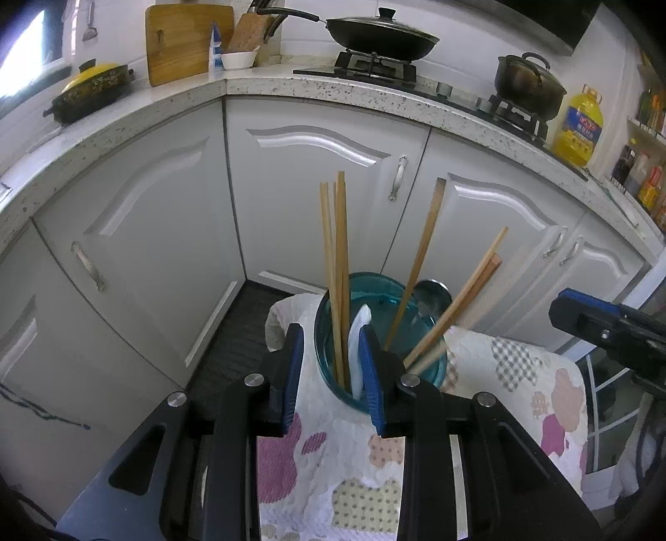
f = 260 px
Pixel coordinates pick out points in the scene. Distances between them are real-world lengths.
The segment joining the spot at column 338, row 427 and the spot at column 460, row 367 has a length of 19 cm.
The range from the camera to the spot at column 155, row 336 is 48 cm.
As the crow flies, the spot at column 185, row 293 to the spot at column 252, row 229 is 28 cm.
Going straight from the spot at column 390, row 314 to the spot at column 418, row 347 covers 5 cm.
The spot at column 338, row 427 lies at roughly 26 cm from the camera.
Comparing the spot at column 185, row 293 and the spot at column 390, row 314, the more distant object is the spot at column 185, row 293.
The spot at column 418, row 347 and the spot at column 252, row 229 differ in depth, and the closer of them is the spot at column 418, row 347.
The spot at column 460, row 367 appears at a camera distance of 32 cm.
